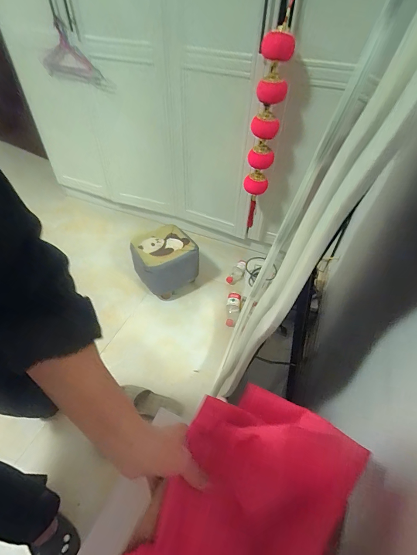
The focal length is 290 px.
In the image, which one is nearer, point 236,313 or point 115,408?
point 115,408

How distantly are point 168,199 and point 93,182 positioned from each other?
0.45 meters

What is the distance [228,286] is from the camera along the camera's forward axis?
1.45 m

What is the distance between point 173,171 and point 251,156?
50.4 centimetres

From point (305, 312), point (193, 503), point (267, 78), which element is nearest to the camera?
point (193, 503)

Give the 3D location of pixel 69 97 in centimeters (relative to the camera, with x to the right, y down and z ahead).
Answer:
(-65.2, -84.4, 137.4)

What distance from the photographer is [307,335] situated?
1.23 metres

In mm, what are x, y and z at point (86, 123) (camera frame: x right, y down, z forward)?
(-596, -753, 1426)

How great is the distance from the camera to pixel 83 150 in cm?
154.7

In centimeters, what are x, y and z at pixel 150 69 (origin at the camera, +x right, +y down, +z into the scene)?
(-23.8, -85.2, 119.6)

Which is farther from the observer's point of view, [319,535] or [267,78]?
[267,78]

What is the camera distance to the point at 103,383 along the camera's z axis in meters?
0.33

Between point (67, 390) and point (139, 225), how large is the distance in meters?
1.61

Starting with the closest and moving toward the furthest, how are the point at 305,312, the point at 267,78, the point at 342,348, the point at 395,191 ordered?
the point at 395,191
the point at 267,78
the point at 342,348
the point at 305,312

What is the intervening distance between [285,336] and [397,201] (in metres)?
0.67

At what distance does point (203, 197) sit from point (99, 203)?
0.71 metres

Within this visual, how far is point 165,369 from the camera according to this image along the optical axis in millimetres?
1155

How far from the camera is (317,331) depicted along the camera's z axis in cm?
121.8

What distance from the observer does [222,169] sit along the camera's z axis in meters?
1.35

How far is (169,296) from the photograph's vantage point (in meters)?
1.40

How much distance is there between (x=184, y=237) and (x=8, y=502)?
41.95 inches

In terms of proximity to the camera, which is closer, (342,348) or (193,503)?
(193,503)

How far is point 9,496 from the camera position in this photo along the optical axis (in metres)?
0.80
